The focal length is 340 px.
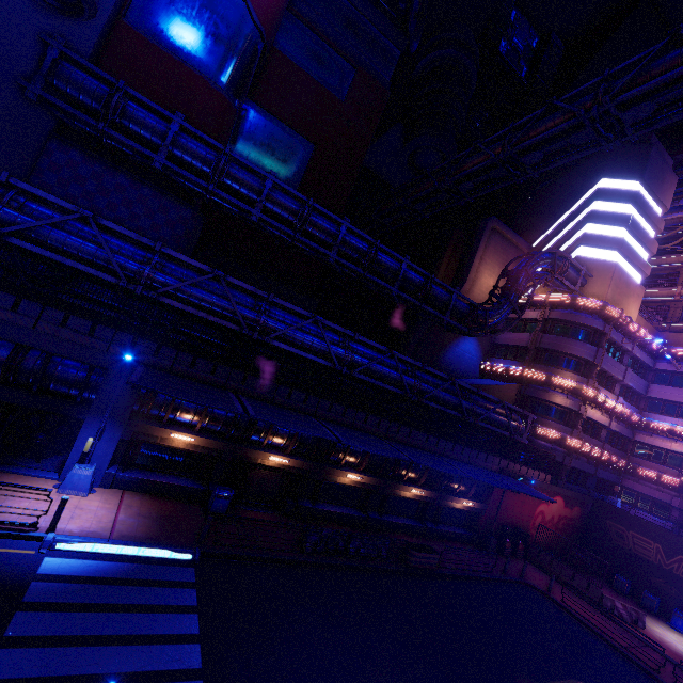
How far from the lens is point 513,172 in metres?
21.1

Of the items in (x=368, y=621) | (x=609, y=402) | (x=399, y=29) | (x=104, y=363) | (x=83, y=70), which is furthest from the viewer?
(x=399, y=29)

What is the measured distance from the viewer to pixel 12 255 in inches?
518

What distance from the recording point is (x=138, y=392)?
15.2m

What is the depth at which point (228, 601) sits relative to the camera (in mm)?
11570

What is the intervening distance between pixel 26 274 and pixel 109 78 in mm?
9564

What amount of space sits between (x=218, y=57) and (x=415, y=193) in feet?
53.5

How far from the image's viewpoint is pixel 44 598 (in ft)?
30.4

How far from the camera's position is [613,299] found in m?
32.5

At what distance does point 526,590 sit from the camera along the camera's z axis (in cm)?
2150

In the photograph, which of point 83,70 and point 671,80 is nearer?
point 671,80

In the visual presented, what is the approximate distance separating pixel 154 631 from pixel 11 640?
3123 mm

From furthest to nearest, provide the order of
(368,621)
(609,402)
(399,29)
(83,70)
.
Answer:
(399,29)
(609,402)
(83,70)
(368,621)

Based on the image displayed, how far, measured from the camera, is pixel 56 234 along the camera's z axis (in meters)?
12.5

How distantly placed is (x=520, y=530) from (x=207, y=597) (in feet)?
83.2

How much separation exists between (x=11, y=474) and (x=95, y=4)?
58.7ft

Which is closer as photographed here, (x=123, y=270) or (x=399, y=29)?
(x=123, y=270)

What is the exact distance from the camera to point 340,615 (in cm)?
1297

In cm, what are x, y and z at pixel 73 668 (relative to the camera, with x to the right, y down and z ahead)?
(-619, 754, 787)

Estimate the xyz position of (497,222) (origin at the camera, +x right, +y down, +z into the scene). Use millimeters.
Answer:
(16467, -12533, 35969)

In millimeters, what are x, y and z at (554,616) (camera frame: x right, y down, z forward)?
(12147, 15679, 19484)

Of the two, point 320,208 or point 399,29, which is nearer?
point 320,208

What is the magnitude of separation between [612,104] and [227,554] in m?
25.3
